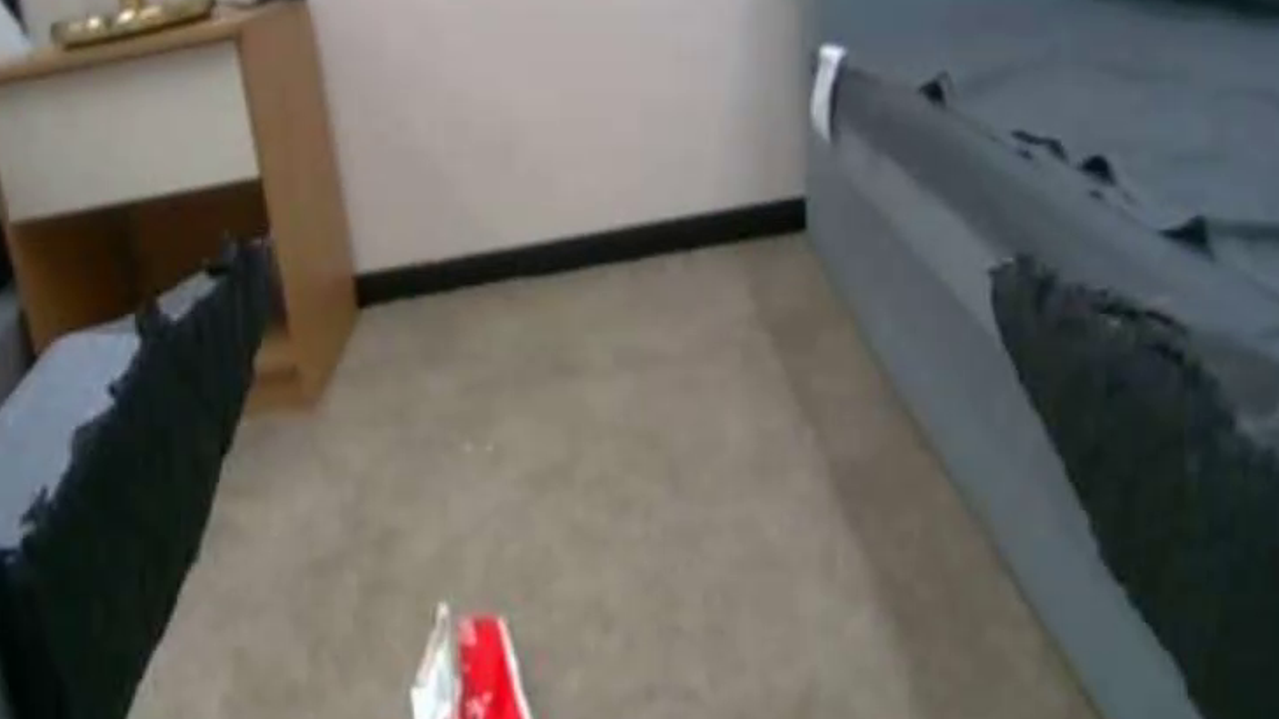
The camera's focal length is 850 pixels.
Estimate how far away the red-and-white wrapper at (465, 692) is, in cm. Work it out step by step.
Physical size ≈ 9.9 cm
Edge pixels: (410, 696), (521, 688)
Size in the image = sqrt((521 - 410)^2 + (696 - 688)^2) = 111 px
Depth = focal length * physical size / size in the image = 850 * 9.9 / 111 = 75.8 cm
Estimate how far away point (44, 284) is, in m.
1.263
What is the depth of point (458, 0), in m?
1.460
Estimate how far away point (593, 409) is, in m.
1.151
